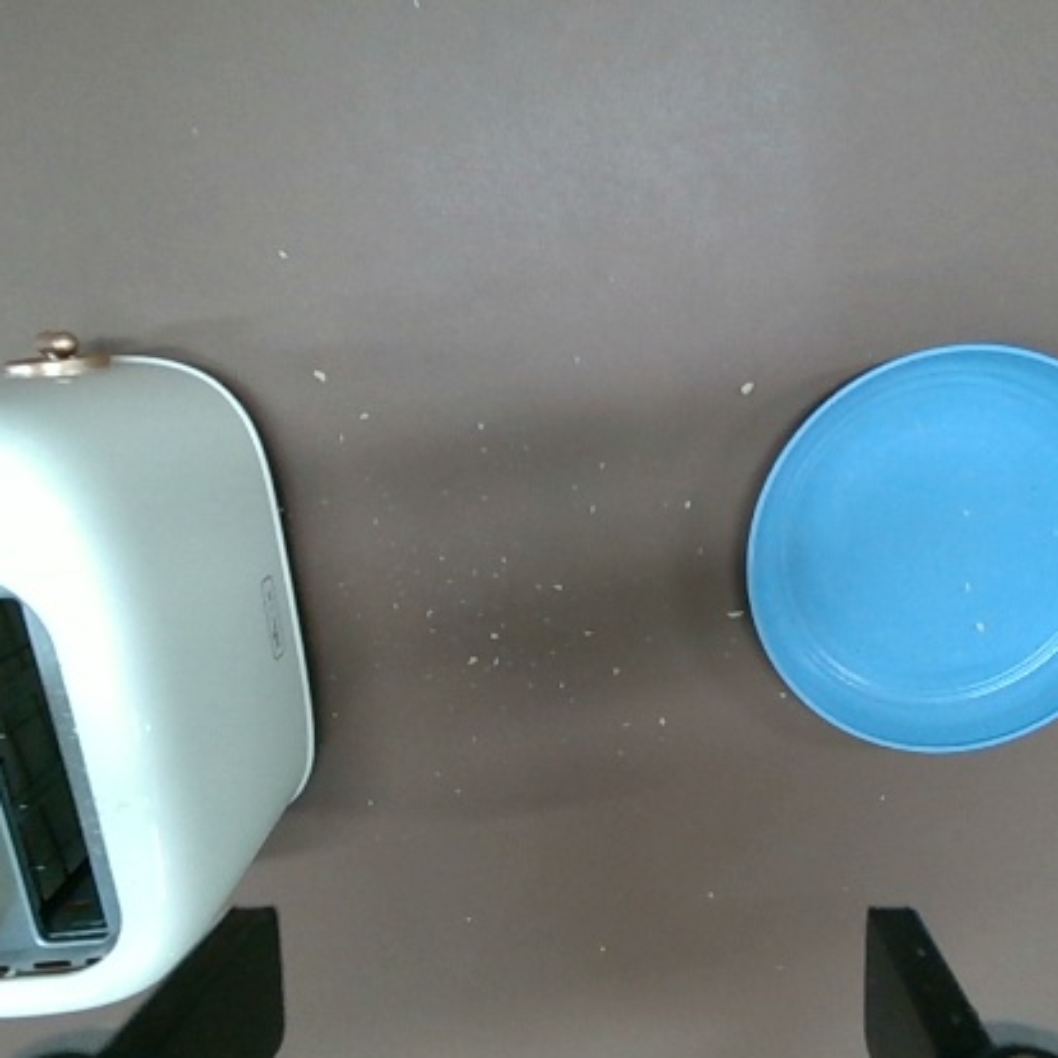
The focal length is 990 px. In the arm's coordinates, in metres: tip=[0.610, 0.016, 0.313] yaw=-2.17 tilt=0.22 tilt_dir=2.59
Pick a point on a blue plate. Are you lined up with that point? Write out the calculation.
Blue plate: at (964, 527)
Where the gripper would land: (608, 478)
Gap right in the image ≈ 0.171 m
Gap up in the image ≈ -0.027 m
Image right, in the arm's axes = (cos(yaw), sin(yaw)) = (cos(-2.17), sin(-2.17)) = (-0.564, -0.826)
Image up, in the arm's axes = (-sin(yaw), cos(yaw)) = (0.826, -0.564)
Move = gap right * image right + gap up * image up = 0.171 * (-0.564, -0.826) + (-0.027) * (0.826, -0.564) = (-0.119, -0.126) m
New position = tip + move = (0.610, 0.016) + (-0.119, -0.126) = (0.491, -0.110) m
Distance to move = sqrt((-0.119)^2 + (-0.126)^2) = 0.173 m
Lined up (within 0.02 m)? 0.173 >= 0.02, so no
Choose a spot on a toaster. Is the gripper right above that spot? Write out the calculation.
Toaster: at (60, 530)
Where the gripper would land: (608, 478)
Gap right in the image ≈ -0.172 m
Gap up in the image ≈ 0.024 m, ignoring height (the point only appears below the landing spot because of the viewpoint)
Image right, in the arm's axes = (cos(yaw), sin(yaw)) = (cos(-2.17), sin(-2.17)) = (-0.564, -0.826)
Image up, in the arm's axes = (-sin(yaw), cos(yaw)) = (0.826, -0.564)
Move = gap right * image right + gap up * image up = -0.172 * (-0.564, -0.826) + 0.024 * (0.826, -0.564) = (0.117, 0.129) m
New position = tip + move = (0.610, 0.016) + (0.117, 0.129) = (0.727, 0.145) m
Distance to move = sqrt(0.117^2 + 0.129^2) = 0.174 m
Lined up (within 0.02 m)? 0.174 >= 0.02, so no
